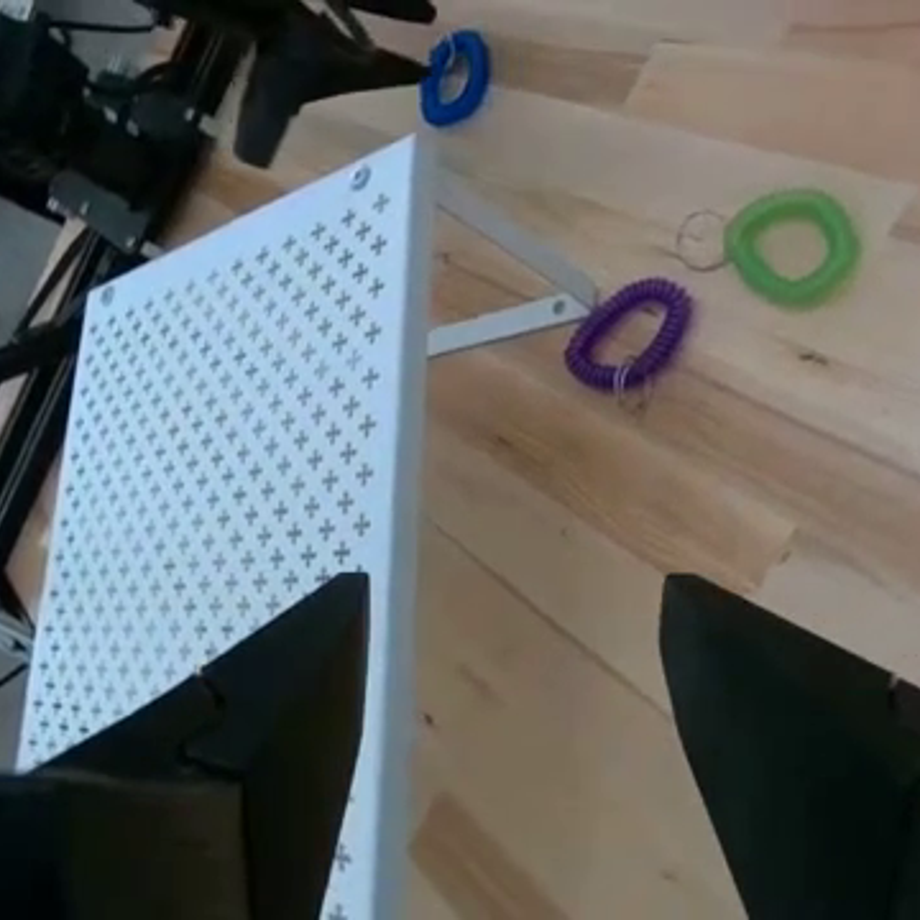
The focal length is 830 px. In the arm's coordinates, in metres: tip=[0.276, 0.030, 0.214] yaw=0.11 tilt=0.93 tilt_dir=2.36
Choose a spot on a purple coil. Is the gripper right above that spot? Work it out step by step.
Purple coil: at (609, 379)
Going straight down, the gripper lands at: (912, 678)
Offset right in the picture ≈ -0.100 m
Offset up in the picture ≈ 0.134 m
Picture right, in the arm's axes = (cos(yaw), sin(yaw)) = (cos(0.11), sin(0.11)) = (0.994, 0.110)
Picture up, in the arm's axes = (-sin(yaw), cos(yaw)) = (-0.110, 0.994)
Move = offset right * picture right + offset up * picture up = -0.100 * (0.994, 0.110) + 0.134 * (-0.110, 0.994) = (-0.114, 0.122) m
Target = tip + move = (0.276, 0.030) + (-0.114, 0.122) = (0.162, 0.152) m
Length of the move = sqrt((-0.114)^2 + 0.122^2) = 0.167 m
Lined up (within 0.02 m)? 0.167 >= 0.02, so no
